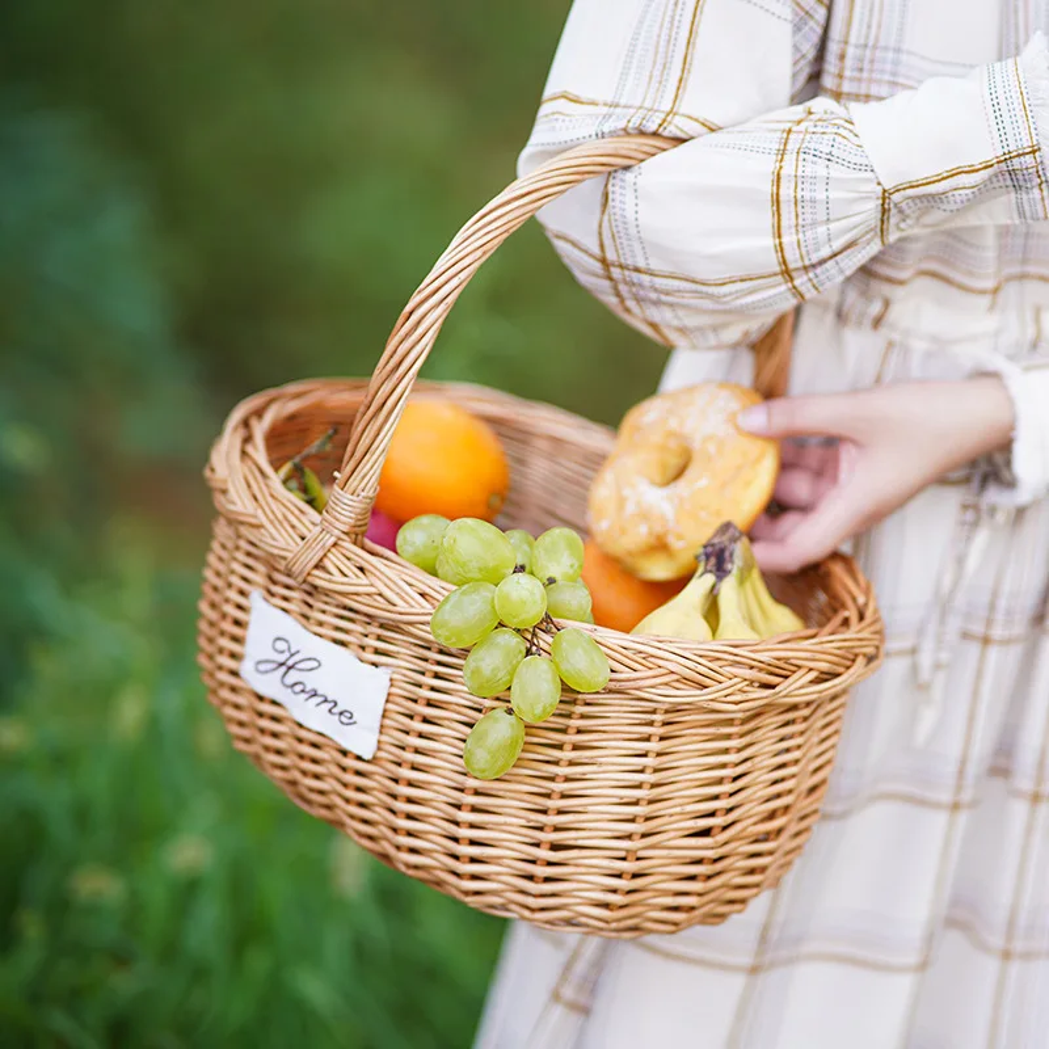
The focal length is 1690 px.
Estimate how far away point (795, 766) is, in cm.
81.8
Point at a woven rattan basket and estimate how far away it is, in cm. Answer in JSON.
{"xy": [586, 772], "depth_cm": 77.6}
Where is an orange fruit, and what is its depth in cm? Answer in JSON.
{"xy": [443, 464], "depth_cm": 92.3}
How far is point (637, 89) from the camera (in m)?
0.83
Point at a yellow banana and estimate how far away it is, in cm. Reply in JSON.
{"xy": [763, 599], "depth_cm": 86.4}
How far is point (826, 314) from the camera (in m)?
0.94
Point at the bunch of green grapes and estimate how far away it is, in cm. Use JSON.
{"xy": [508, 624], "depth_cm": 75.5}
